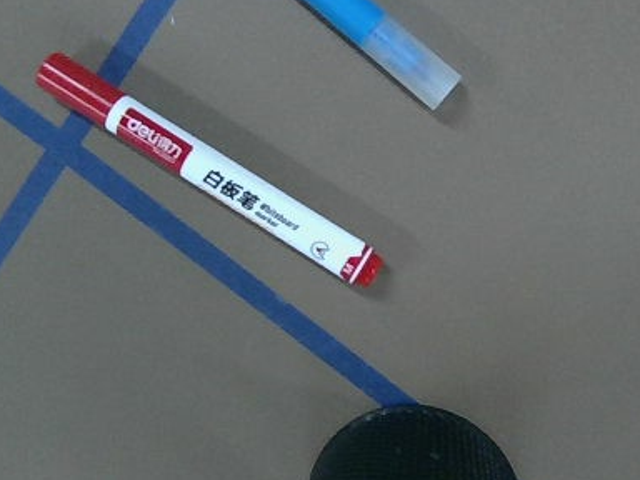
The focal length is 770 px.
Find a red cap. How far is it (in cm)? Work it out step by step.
Pixel: (65, 79)
Edges: (42, 63), (108, 108)
Size in pixels = sqrt((108 - 42)^2 + (108 - 63)^2) = 80 px
Actual size ≈ 3.0 cm
Depth = focal length * actual size / size in pixels = 770 * 3.0 / 80 = 28.9 cm
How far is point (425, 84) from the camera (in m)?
0.273
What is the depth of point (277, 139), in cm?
29.0
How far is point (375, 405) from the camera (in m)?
0.296
